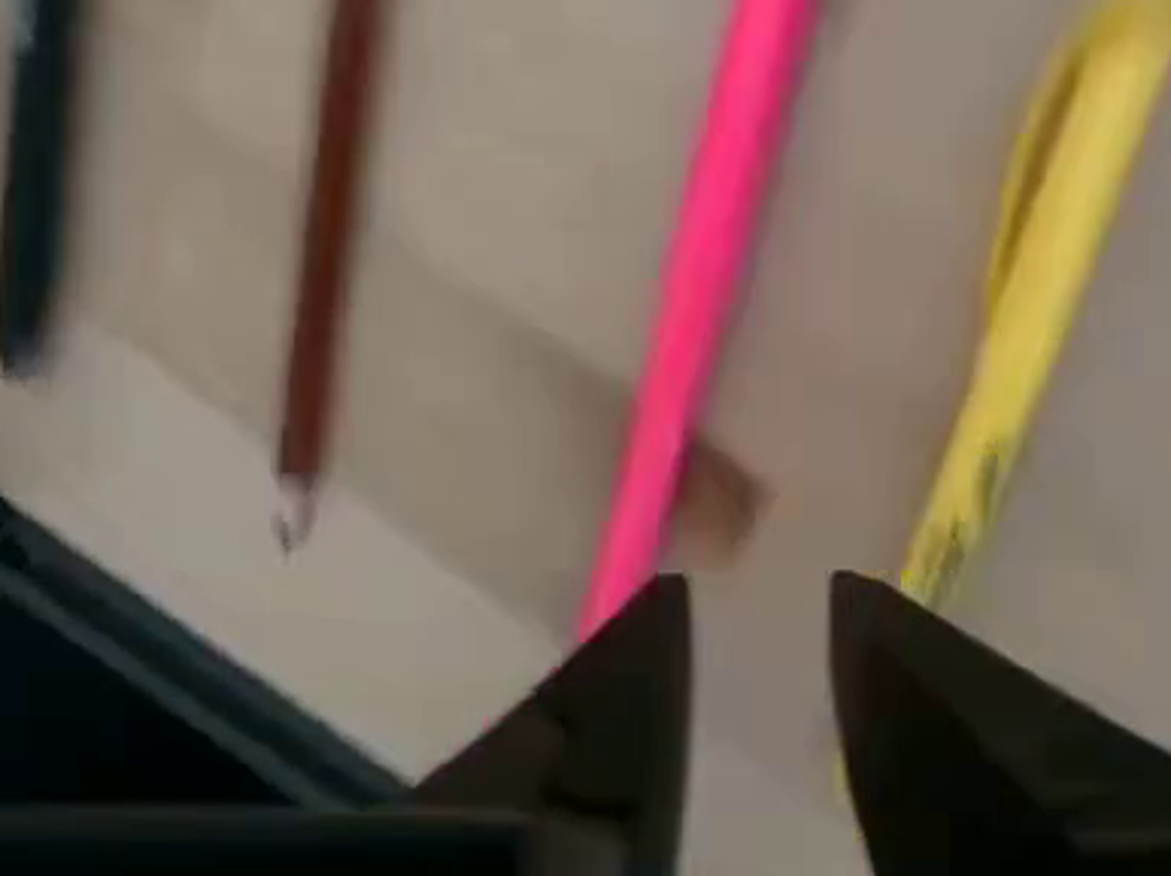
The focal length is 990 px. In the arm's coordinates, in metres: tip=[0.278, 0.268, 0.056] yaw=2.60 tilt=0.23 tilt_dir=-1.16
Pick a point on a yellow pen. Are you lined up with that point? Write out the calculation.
Yellow pen: at (1087, 122)
Where the gripper would land: (793, 488)
Gap right in the picture ≈ 0.039 m
Gap up in the picture ≈ 0.054 m
Picture right, in the arm's axes = (cos(yaw), sin(yaw)) = (cos(2.60), sin(2.60)) = (-0.857, 0.516)
Picture up, in the arm's axes = (-sin(yaw), cos(yaw)) = (-0.516, -0.857)
Move = gap right × picture right + gap up × picture up = 0.039 × (-0.857, 0.516) + 0.054 × (-0.516, -0.857) = (-0.061, -0.026) m
New position = tip + move = (0.278, 0.268) + (-0.061, -0.026) = (0.217, 0.242) m
Distance to move = √((-0.061)² + (-0.026)²) = 0.066 m
Lined up (within 0.02 m)? 0.066 ≥ 0.02, so no
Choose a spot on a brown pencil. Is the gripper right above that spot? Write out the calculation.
Brown pencil: at (344, 74)
Where the gripper would land: (793, 488)
Gap right in the picture ≈ -0.071 m
Gap up in the picture ≈ 0.064 m
Picture right, in the arm's axes = (cos(yaw), sin(yaw)) = (cos(2.60), sin(2.60)) = (-0.857, 0.516)
Picture up, in the arm's axes = (-sin(yaw), cos(yaw)) = (-0.516, -0.857)
Move = gap right × picture right + gap up × picture up = -0.071 × (-0.857, 0.516) + 0.064 × (-0.516, -0.857) = (0.028, -0.091) m
New position = tip + move = (0.278, 0.268) + (0.028, -0.091) = (0.306, 0.177) m
Distance to move = √(0.028² + (-0.091)²) = 0.095 m
Lined up (within 0.02 m)? 0.095 ≥ 0.02, so no
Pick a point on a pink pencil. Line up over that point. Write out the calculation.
Pink pencil: at (775, 1)
Where the gripper would land: (793, 488)
Gap right in the picture ≈ -0.004 m
Gap up in the picture ≈ 0.071 m
Picture right, in the arm's axes = (cos(yaw), sin(yaw)) = (cos(2.60), sin(2.60)) = (-0.857, 0.516)
Picture up, in the arm's axes = (-sin(yaw), cos(yaw)) = (-0.516, -0.857)
Move = gap right × picture right + gap up × picture up = -0.004 × (-0.857, 0.516) + 0.071 × (-0.516, -0.857) = (-0.033, -0.063) m
New position = tip + move = (0.278, 0.268) + (-0.033, -0.063) = (0.245, 0.205) m
Distance to move = √((-0.033)² + (-0.063)²) = 0.071 m
Lined up before the move (within 0.02 m)? 0.071 ≥ 0.02, so no
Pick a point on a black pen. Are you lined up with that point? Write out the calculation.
Black pen: at (47, 43)
Where the gripper would land: (793, 488)
Gap right in the picture ≈ -0.122 m
Gap up in the picture ≈ 0.069 m
Picture right, in the arm's axes = (cos(yaw), sin(yaw)) = (cos(2.60), sin(2.60)) = (-0.857, 0.516)
Picture up, in the arm's axes = (-sin(yaw), cos(yaw)) = (-0.516, -0.857)
Move = gap right × picture right + gap up × picture up = -0.122 × (-0.857, 0.516) + 0.069 × (-0.516, -0.857) = (0.069, -0.122) m
New position = tip + move = (0.278, 0.268) + (0.069, -0.122) = (0.347, 0.146) m
Distance to move = √(0.069² + (-0.122)²) = 0.140 m
Lined up (within 0.02 m)? 0.140 ≥ 0.02, so no
